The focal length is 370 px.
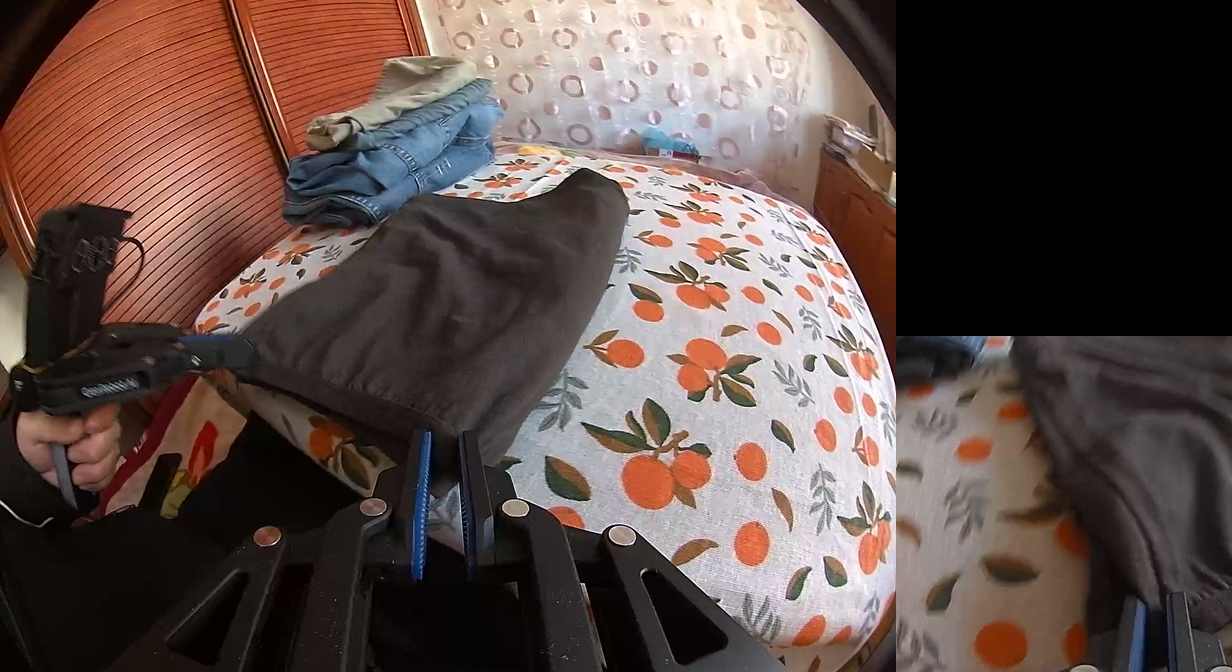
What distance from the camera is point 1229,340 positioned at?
26.8 cm

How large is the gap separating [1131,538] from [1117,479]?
3.3 centimetres

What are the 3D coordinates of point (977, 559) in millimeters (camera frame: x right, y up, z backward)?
(-40, -24, -163)

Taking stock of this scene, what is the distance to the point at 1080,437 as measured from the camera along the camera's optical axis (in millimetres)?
198

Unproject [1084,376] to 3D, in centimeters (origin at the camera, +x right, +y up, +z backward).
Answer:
(1.1, 8.3, -23.0)

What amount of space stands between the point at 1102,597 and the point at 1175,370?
0.170m

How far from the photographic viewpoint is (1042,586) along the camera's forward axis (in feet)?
0.509

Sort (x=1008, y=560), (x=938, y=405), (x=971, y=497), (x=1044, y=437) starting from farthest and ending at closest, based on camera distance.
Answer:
(x=938, y=405)
(x=1044, y=437)
(x=971, y=497)
(x=1008, y=560)

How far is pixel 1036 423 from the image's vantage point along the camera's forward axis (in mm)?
218

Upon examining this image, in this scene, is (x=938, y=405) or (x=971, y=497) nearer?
(x=971, y=497)

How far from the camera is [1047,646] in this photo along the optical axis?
0.138 meters

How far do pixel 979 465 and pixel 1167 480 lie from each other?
101 mm

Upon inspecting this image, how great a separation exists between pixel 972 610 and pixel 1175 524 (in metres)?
0.097

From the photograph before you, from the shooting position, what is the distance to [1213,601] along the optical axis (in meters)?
0.135

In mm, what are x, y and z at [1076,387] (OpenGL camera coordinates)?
(6, 73, -224)

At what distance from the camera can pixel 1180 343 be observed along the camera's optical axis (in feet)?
0.880

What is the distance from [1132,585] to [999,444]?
0.116 meters

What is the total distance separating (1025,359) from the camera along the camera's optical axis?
24.6cm

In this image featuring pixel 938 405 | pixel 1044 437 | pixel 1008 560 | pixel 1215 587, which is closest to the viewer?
pixel 1215 587

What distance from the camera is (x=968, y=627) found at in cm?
14.2

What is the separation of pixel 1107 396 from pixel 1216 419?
0.068 meters

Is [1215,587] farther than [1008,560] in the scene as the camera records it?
No
